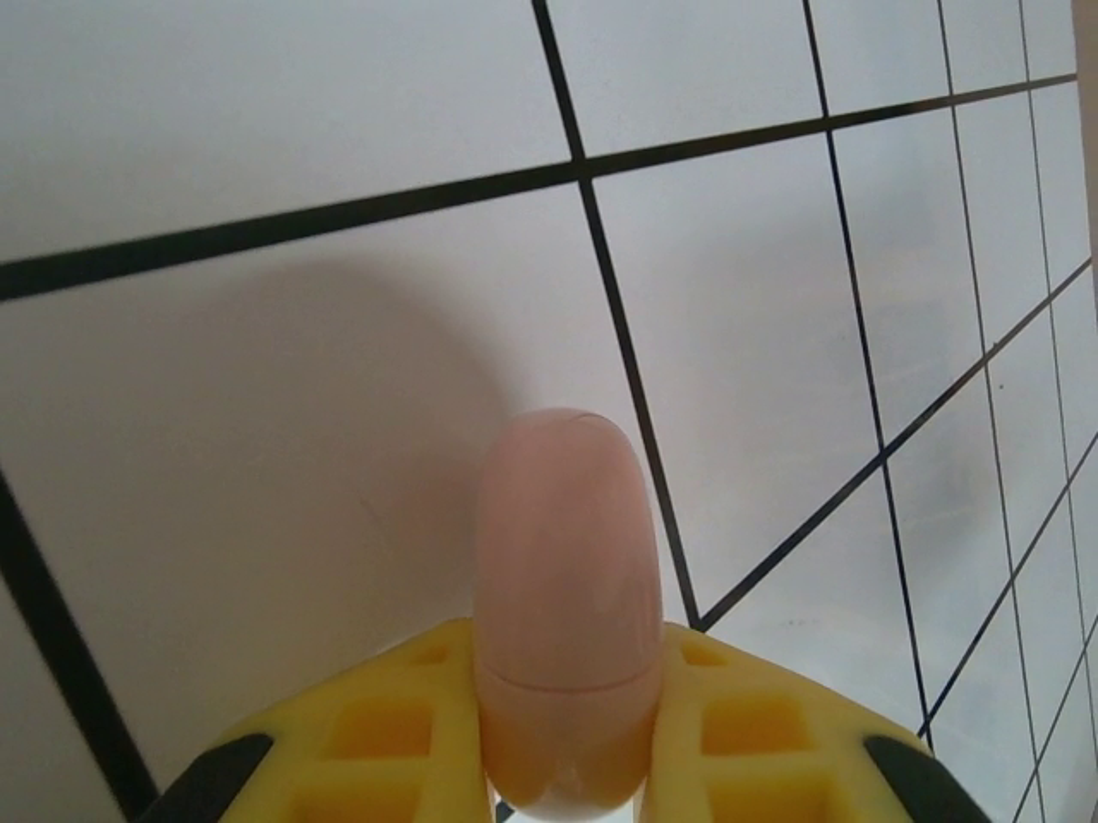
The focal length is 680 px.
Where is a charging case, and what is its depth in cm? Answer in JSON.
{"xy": [567, 592], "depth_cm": 6.6}
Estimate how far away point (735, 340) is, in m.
0.159
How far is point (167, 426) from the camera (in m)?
0.083
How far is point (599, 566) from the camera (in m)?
0.067
